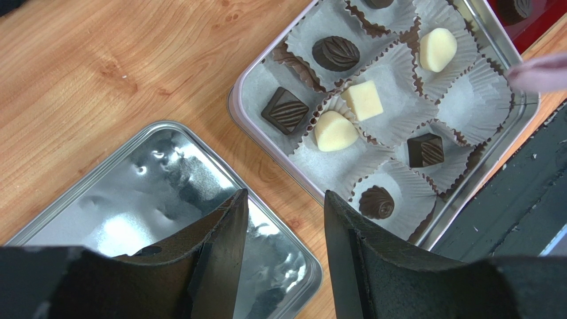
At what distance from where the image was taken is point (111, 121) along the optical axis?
19.5 cm

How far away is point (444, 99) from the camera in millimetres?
262

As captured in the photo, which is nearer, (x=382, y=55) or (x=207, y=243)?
(x=207, y=243)

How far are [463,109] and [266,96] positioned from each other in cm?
18.8

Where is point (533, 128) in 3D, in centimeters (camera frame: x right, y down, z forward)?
(26.7, -3.7, 30.8)

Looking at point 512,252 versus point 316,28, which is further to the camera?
point 512,252

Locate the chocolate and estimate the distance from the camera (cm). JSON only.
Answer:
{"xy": [362, 100], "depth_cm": 21.8}

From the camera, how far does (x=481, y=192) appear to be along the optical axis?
0.972 feet

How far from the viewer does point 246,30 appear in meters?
0.213

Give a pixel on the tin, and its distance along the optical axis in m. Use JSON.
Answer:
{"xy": [493, 41], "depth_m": 0.224}

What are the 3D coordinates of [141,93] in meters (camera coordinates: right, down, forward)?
(-0.101, -0.048, 0.198)

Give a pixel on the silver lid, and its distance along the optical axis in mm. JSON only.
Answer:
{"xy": [153, 192], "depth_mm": 205}

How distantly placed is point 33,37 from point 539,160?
46.3cm

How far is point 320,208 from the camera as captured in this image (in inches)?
9.68

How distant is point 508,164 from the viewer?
302mm

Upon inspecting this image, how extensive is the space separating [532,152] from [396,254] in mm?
339

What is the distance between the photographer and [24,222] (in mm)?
186

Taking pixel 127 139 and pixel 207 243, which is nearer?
pixel 207 243

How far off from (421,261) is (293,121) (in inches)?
6.14

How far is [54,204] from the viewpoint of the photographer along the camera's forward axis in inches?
7.40
